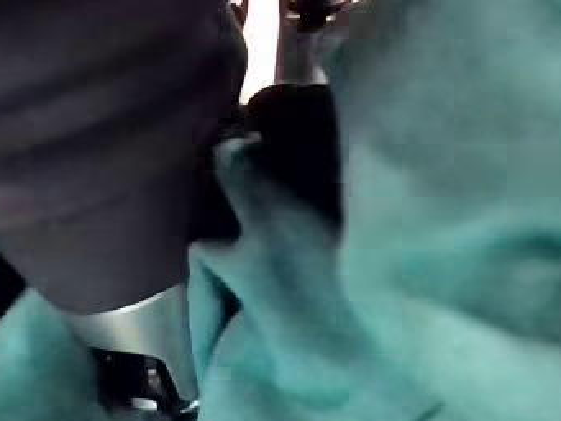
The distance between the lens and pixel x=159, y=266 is 2.6in.
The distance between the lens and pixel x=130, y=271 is 2.5in.
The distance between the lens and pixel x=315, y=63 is 4.8in.
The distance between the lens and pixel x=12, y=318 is 2.6in.
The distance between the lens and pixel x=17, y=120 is 2.1in.
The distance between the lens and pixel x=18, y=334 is 2.6in.
